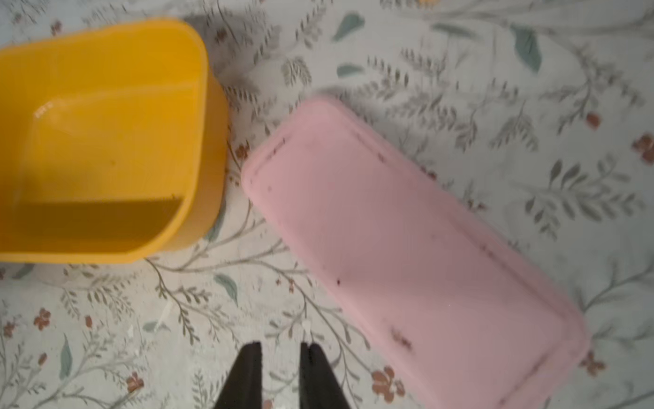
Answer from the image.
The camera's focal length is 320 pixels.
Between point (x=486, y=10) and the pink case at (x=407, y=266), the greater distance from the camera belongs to point (x=486, y=10).
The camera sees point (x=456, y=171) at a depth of 0.227 meters.
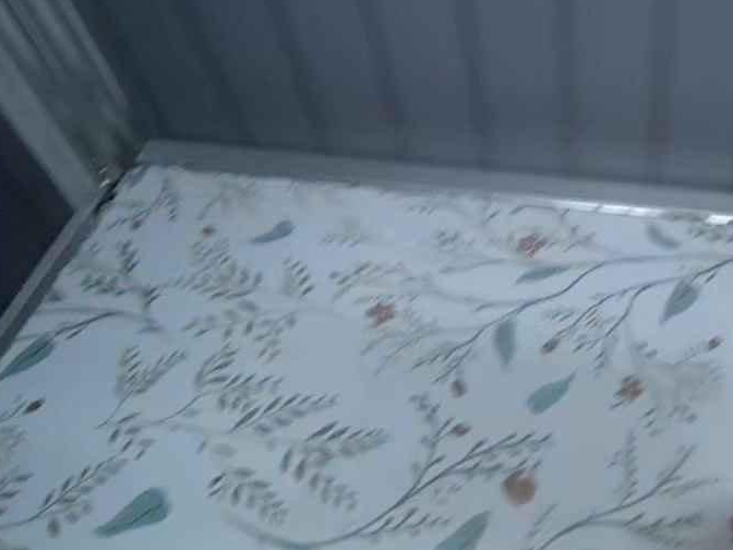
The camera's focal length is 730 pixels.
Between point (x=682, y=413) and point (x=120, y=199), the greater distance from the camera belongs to point (x=120, y=199).
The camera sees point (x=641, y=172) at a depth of 0.459 meters.
